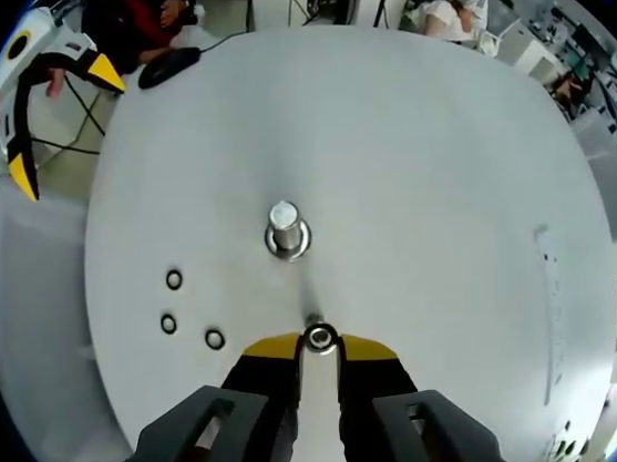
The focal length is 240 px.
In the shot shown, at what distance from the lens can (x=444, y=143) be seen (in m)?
0.238

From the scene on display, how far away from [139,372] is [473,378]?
0.344m

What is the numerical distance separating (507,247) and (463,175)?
10.3 cm

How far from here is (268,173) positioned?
21.8 centimetres

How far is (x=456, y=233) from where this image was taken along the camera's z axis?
0.676 ft

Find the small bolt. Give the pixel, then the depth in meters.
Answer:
(320, 337), 0.122 meters

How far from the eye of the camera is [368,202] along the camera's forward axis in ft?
0.695

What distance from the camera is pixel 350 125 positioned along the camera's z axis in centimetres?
23.7

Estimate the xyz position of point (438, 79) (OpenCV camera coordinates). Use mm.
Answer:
(209, -248, 279)

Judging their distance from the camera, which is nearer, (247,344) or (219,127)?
(247,344)

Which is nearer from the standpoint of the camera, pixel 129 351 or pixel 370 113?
pixel 129 351

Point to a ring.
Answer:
(288,246)

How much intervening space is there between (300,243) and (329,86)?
20.8cm

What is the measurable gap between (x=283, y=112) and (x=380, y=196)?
0.467 ft

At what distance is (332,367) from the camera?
0.560 feet

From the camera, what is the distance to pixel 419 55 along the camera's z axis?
0.976ft

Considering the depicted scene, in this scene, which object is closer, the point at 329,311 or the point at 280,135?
the point at 329,311

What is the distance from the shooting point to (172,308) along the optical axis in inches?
7.07

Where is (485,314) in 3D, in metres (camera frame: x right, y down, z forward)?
(0.185, 0.086, 0.183)
